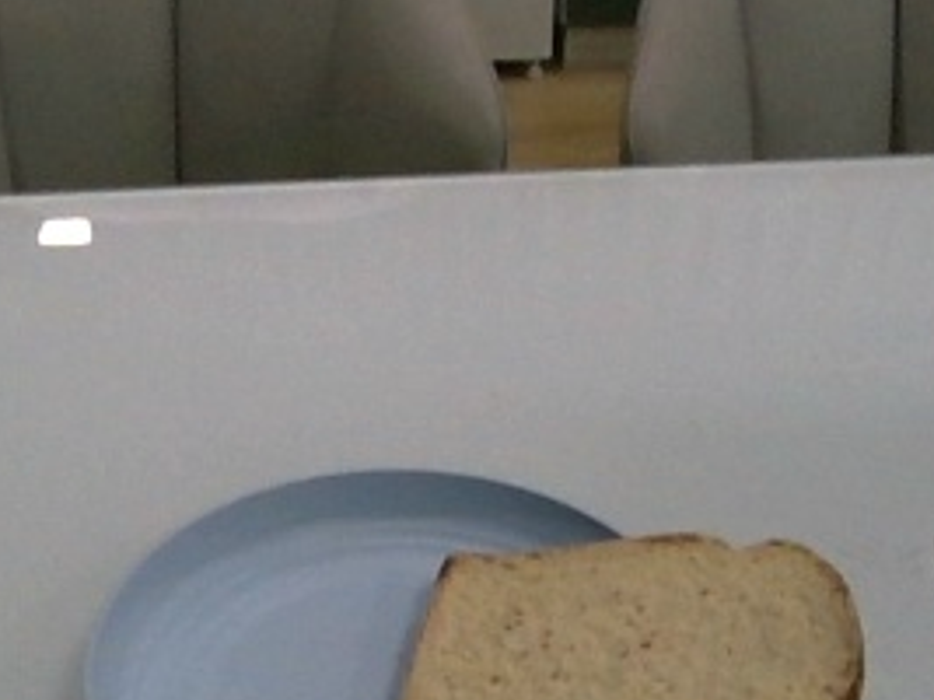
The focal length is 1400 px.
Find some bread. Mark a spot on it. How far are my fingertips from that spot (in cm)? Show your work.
Where the fingertips would meet: pixel (437, 677), depth ≈ 10.2 cm
Bread: pixel (620, 670), depth ≈ 41.9 cm
Ahead = object depth − fingertip depth = 41.9 − 10.2 = 31.7 cm
Right of the fingertips ≈ 8.3 cm
Down from the fingertips ≈ 6.5 cm
Total distance = √(ahead² + right² + down²) = √(31.7² + 8.3² + 6.5²) = 33.4 cm
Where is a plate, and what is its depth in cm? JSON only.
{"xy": [250, 652], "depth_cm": 48.0}
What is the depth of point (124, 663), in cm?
47.0
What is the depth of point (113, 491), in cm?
57.4
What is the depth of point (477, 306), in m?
0.71
